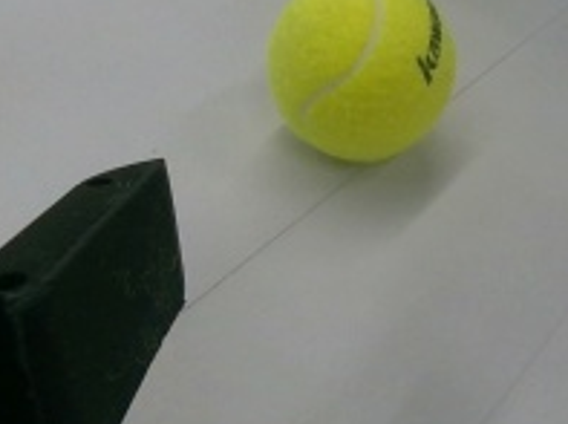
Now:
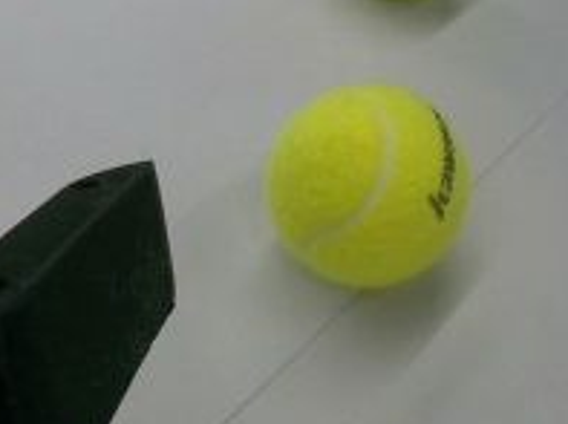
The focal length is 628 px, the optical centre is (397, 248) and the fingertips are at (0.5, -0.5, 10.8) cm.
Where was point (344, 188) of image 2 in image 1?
[339, 47]
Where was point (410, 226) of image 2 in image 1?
[400, 84]
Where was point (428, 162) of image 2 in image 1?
[416, 27]
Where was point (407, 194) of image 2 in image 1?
[398, 53]
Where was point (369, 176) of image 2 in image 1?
[362, 34]
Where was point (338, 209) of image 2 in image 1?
[334, 66]
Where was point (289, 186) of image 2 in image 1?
[288, 51]
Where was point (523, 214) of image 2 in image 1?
[509, 115]
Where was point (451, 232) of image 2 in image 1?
[440, 105]
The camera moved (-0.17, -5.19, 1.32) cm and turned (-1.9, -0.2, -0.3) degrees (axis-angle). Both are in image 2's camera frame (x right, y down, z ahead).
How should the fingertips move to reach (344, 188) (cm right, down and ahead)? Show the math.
In image 1: (339, 47)
Lens distortion: small
Without the rotation = (339, 47) rotated by (1.9, 0.2, 0.3) degrees = (342, 24)
Parallax in y = 24 - 188 = -164 px
Pixels from centre = 24 - 248 = -224 px
Depth = (focal length * move down - pixels from centre * move ahead) / parallax = (628 * (-5.19) - (-224) * 1.32) / (-164) = (-3259.32 - (-295.68)) / (-164) = -2963.64 / (-164) = 18.1 cm
Right of the camera = (x - centre x) * depth / focal length = (344 - 397) * 18.1 / 628 = -1.5 cm
Down from the camera = (y - centre y) * depth / focal length = (188 - 248) * 18.1 / 628 = -1.7 cm
From the fingertips = (right, down, depth) - fingertips = (-1.5, -1.7, 18.1) - (0.5, -0.5, 10.8) = (-2.0, -1.2, 7.3) cm
Is that point where the fingertips would close? no
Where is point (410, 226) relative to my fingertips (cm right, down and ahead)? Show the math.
In image 1: (400, 84)
Lens distortion: small
Without the rotation = (400, 84) rotated by (1.9, 0.2, 0.3) degrees = (403, 62)
Parallax in y = 62 - 226 = -164 px
Pixels from centre = 62 - 248 = -186 px
Depth = (focal length * move down - pixels from centre * move ahead) / parallax = (628 * (-5.19) - (-186) * 1.32) / (-164) = (-3259.32 - (-245.52)) / (-164) = -3013.8 / (-164) = 18.4 cm
Right of the camera = (x - centre x) * depth / focal length = (410 - 397) * 18.4 / 628 = 0.4 cm
Down from the camera = (y - centre y) * depth / focal length = (226 - 248) * 18.4 / 628 = -0.6 cm
From the fingertips = (right, down, depth) - fingertips = (0.4, -0.6, 18.4) - (0.5, -0.5, 10.8) = (-0.1, -0.1, 7.6) cm
Is that point where the fingertips would close? no
